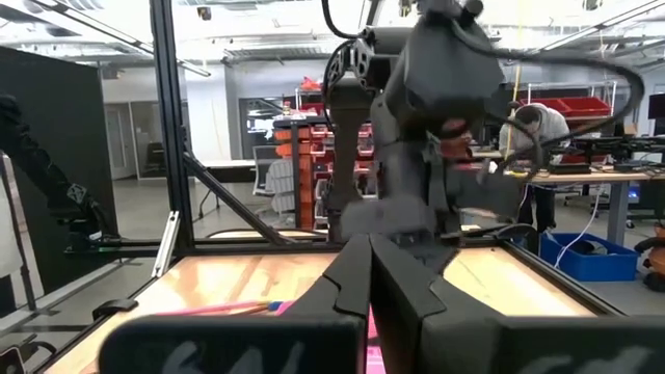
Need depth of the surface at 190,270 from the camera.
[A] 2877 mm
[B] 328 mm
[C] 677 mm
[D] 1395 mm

[C]

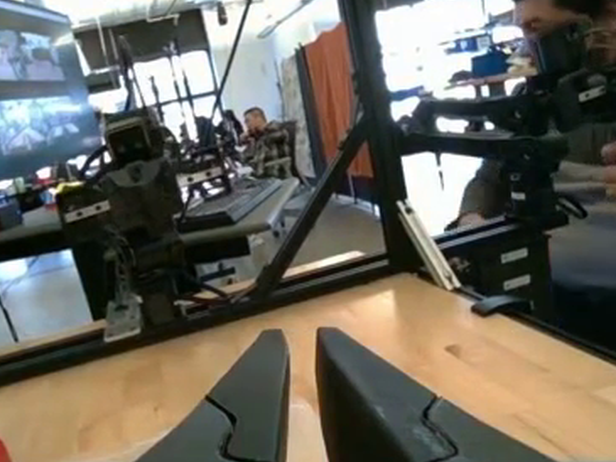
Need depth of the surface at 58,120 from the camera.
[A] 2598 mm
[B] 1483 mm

[B]

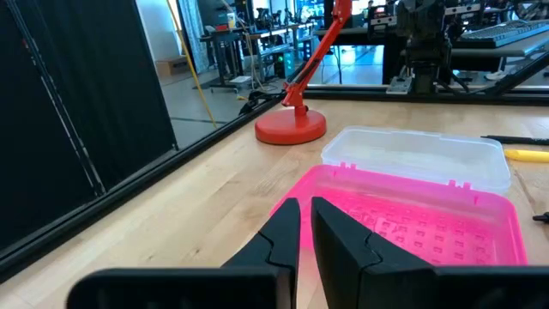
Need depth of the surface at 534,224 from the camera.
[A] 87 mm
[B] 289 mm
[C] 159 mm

[B]

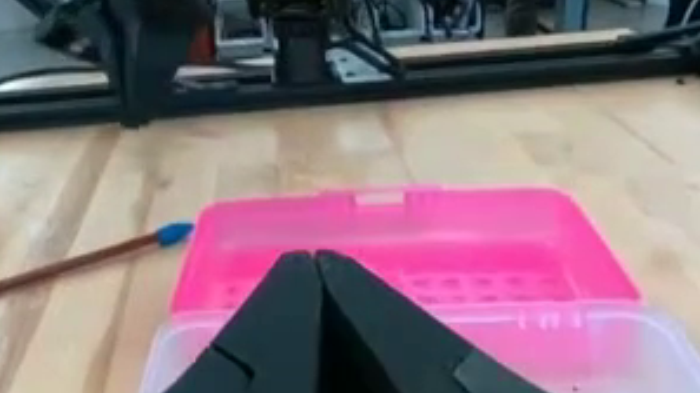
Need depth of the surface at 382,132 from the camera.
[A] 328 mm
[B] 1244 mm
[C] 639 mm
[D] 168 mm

[C]

